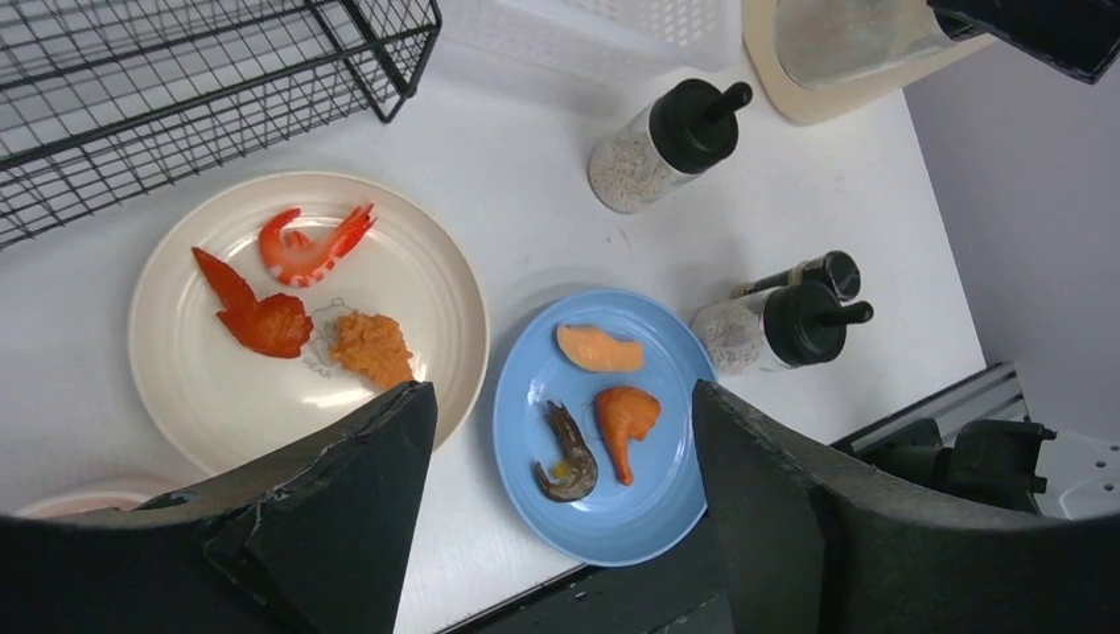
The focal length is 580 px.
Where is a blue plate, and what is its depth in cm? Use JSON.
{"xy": [624, 525], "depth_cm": 42.9}
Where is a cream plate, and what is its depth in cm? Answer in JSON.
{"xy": [235, 402], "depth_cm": 32.8}
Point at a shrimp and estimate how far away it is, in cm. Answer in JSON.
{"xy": [297, 258], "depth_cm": 35.0}
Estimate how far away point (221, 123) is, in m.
0.353
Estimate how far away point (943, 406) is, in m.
0.652
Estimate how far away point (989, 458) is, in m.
0.473
